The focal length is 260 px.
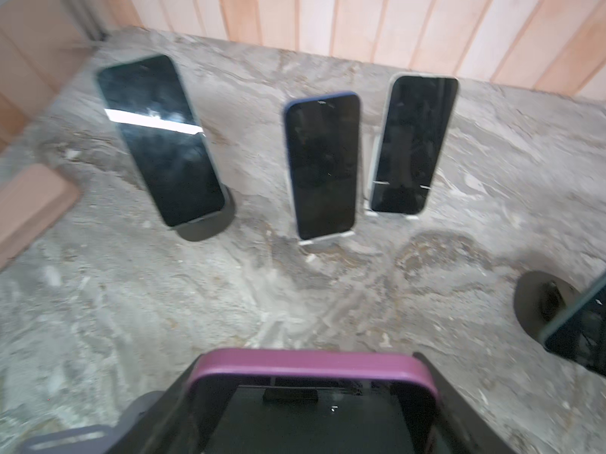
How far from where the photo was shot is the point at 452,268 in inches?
12.02

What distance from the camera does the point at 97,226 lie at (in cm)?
33.6

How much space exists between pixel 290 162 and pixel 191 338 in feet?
0.671

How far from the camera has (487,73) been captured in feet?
1.418

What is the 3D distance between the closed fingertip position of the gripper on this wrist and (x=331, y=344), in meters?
0.193

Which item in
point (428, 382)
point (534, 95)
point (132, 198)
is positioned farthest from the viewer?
point (534, 95)

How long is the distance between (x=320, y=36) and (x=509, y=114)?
0.344 metres

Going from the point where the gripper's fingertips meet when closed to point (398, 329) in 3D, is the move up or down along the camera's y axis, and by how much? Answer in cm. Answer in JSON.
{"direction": "down", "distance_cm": 5.7}

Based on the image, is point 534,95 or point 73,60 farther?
point 73,60

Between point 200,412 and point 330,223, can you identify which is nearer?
point 200,412

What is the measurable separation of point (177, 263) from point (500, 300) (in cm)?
38.2

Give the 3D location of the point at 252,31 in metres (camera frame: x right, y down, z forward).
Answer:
(-0.094, -0.343, 0.471)

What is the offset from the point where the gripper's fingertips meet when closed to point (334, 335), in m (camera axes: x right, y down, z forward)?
(0.033, 0.061, 0.182)

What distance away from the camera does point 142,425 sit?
6.5 cm

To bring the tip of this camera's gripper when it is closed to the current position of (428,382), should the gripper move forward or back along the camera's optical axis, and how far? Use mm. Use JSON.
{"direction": "back", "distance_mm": 21}

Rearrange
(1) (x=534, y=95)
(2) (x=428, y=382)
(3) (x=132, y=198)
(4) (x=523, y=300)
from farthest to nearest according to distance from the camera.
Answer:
(1) (x=534, y=95) > (3) (x=132, y=198) > (4) (x=523, y=300) > (2) (x=428, y=382)

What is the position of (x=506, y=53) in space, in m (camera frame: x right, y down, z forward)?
(0.331, -0.264, 0.401)

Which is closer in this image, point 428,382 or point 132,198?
point 428,382

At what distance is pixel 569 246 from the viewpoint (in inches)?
12.36

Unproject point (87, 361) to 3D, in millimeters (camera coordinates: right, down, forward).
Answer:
(-224, 131, 272)

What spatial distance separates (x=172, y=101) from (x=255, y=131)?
6.56 inches

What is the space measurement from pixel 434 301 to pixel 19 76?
0.738m

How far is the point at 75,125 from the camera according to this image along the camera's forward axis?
0.410 metres

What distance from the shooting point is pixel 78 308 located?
29.4 centimetres

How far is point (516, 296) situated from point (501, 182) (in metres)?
0.153

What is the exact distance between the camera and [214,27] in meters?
0.483

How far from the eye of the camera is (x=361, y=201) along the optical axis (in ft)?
1.130
